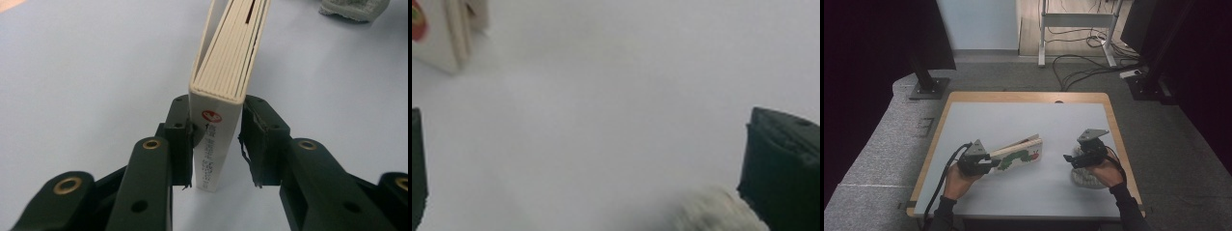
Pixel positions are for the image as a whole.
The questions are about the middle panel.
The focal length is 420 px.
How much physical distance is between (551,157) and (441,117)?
6.2 centimetres

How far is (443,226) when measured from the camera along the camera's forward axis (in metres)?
0.182

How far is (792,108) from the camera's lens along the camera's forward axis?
257 millimetres

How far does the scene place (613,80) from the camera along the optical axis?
0.239m

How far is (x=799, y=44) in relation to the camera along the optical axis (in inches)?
11.09

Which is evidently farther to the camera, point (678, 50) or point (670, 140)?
point (678, 50)

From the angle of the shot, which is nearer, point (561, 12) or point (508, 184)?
point (508, 184)

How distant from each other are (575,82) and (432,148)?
0.278ft

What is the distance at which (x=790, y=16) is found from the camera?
0.292 metres

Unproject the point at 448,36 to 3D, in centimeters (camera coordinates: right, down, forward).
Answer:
(-8.2, -3.9, 19.4)

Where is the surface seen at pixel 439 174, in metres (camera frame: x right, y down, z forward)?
(-0.086, 0.029, 0.192)

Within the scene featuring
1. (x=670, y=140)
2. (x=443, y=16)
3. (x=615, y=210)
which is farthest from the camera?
(x=670, y=140)

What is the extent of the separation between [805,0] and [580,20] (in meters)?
0.158

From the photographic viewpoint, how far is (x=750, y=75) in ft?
0.858

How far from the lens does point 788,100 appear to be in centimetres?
25.9

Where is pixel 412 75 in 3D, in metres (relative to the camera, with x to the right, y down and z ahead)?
(-0.111, -0.022, 0.213)

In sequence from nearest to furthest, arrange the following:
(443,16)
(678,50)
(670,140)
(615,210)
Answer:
(443,16)
(615,210)
(670,140)
(678,50)

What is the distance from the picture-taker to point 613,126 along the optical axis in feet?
0.738

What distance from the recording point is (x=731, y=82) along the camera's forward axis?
0.840 feet

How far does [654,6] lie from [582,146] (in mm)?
110

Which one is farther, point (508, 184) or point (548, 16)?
point (548, 16)

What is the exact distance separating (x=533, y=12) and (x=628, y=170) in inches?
4.43

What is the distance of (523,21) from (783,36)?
6.47 inches
